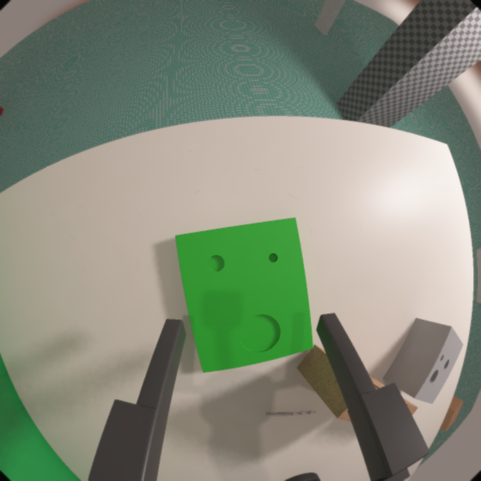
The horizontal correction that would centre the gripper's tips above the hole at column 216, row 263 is 5.2 cm.
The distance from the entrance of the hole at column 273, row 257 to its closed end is 0.6 cm.
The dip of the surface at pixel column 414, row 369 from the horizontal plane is 90°.
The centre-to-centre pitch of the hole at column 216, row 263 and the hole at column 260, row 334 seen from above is 8.8 cm.
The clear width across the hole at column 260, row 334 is 4.5 cm.
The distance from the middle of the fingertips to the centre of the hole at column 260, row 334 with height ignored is 3.6 cm.
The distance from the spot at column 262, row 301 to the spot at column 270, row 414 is 16.8 cm.
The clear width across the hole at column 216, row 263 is 1.6 cm.
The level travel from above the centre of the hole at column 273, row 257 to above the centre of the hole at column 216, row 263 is 5.8 cm.
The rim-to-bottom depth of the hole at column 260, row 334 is 0.3 cm.
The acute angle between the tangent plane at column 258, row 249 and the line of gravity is 90°.
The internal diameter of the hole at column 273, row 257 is 1.0 cm.
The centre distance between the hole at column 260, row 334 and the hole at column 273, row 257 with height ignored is 8.2 cm.
